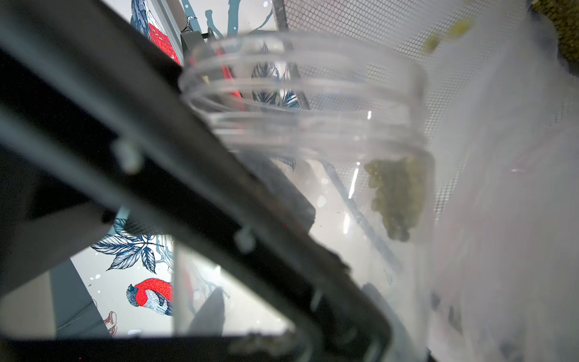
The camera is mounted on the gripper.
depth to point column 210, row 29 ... 21.3 inches
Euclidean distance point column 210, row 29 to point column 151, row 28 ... 6.2 inches
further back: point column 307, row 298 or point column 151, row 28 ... Point column 151, row 28
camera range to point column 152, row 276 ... 23.1 inches
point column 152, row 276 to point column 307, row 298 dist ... 28.2 inches
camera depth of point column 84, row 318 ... 22.7 inches
